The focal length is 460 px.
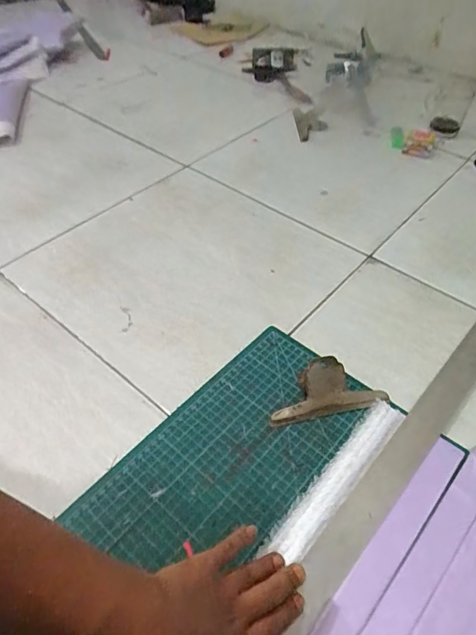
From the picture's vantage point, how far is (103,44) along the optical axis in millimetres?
1233

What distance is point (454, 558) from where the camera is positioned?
0.410m

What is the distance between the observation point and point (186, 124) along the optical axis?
0.956 m

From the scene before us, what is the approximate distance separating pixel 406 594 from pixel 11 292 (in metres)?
0.594

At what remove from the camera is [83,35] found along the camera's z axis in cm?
117.6

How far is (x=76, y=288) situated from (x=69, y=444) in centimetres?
24.6

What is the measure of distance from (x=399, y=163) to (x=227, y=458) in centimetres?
67.8

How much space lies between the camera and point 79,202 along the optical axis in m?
0.794

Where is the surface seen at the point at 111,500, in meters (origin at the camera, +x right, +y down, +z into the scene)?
(-0.125, 0.180, 0.452)

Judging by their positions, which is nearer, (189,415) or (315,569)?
(315,569)

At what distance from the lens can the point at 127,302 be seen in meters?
0.635

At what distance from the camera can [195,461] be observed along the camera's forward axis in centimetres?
48.1

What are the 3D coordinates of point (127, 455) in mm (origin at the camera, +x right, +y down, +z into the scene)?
(-117, 145, 484)

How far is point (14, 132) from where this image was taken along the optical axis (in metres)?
0.896

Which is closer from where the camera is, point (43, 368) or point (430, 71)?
point (43, 368)

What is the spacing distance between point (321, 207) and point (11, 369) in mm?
537

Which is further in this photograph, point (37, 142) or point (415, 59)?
point (415, 59)

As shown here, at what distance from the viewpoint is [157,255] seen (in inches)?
27.93

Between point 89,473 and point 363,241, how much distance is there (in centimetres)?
51.7

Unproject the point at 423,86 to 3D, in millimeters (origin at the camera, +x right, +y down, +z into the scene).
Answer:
(447, -556, 1102)

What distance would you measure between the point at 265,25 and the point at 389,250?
3.210 feet

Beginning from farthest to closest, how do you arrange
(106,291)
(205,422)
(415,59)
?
1. (415,59)
2. (106,291)
3. (205,422)

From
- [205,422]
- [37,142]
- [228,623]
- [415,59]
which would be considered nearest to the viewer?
[228,623]
